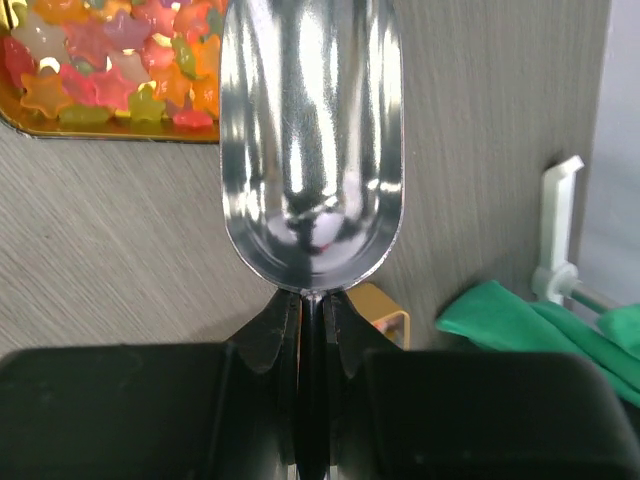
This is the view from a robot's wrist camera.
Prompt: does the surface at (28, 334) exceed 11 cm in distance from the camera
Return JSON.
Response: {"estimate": true}

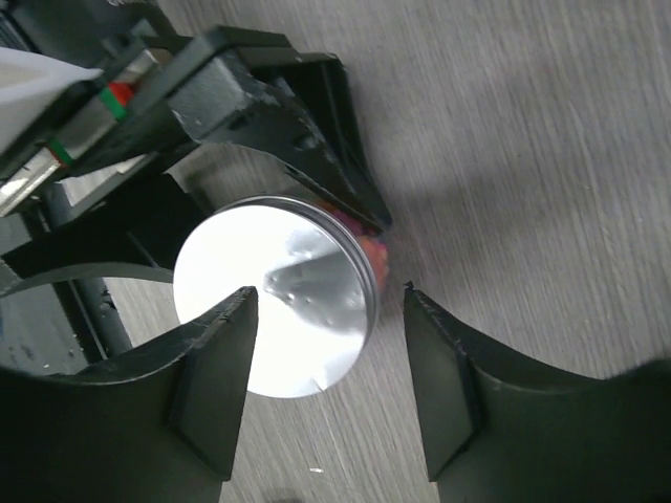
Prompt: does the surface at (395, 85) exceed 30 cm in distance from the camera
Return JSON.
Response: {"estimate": false}

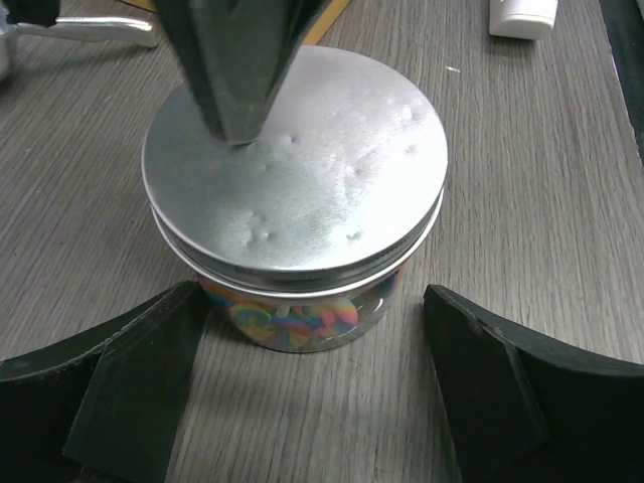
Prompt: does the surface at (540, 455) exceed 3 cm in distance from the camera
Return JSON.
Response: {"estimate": true}

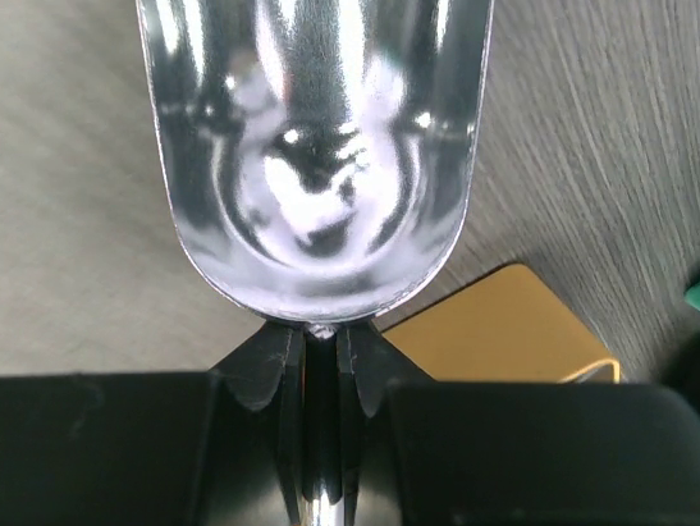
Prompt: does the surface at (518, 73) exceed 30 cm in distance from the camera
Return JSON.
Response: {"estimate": false}

